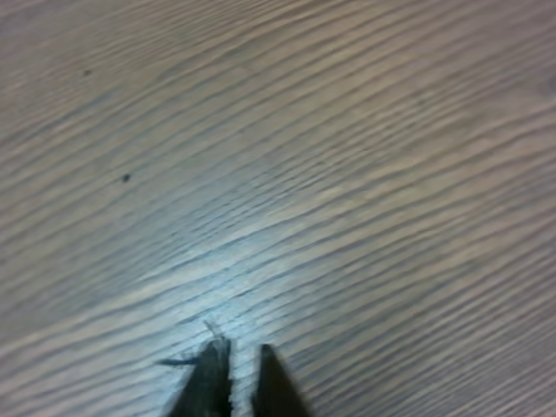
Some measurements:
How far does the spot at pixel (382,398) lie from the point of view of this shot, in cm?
19.5 cm
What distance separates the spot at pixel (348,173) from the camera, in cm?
23.1 cm
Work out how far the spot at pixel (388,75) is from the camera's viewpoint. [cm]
25.0 cm
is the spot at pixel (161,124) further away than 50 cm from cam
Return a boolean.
false
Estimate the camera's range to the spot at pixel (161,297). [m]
0.211 m
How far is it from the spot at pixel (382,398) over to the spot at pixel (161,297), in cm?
12.0 cm
